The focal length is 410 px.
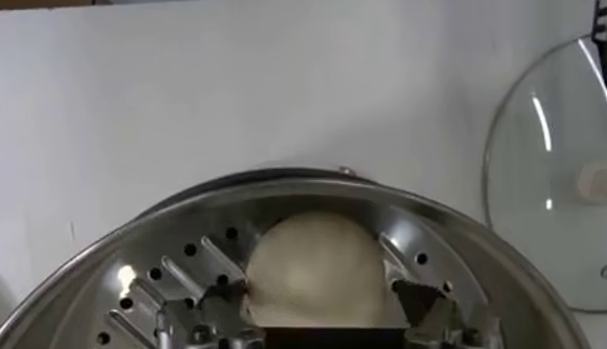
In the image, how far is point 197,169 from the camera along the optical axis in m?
0.37

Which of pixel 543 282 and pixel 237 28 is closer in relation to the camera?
pixel 543 282

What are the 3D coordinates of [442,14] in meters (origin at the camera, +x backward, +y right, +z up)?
(-0.395, 0.133, 0.152)

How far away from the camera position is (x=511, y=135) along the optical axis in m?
0.41

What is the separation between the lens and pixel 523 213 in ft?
1.33

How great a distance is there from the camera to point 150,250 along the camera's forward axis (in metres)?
0.23

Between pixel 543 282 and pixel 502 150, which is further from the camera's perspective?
pixel 502 150

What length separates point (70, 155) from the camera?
1.151 feet

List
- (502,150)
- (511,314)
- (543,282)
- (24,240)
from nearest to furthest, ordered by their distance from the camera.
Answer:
(543,282), (511,314), (24,240), (502,150)

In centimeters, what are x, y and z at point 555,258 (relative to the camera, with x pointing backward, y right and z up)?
(-41.1, 25.7, -8.5)

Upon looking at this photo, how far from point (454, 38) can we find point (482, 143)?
0.344ft

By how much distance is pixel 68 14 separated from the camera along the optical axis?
349 millimetres

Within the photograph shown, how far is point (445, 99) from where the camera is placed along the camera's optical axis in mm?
395

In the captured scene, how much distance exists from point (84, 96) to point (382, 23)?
0.902ft

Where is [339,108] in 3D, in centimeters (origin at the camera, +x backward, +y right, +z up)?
(-38.1, 3.3, 6.1)

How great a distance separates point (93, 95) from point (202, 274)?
8.14 inches

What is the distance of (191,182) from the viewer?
0.37 meters

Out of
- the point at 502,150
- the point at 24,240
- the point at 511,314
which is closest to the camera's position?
the point at 511,314

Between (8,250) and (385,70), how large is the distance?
0.37 m

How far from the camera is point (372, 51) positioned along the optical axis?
38.6 cm

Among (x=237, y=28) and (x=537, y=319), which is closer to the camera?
(x=537, y=319)

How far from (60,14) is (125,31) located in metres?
0.05

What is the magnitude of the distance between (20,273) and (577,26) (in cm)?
57.3
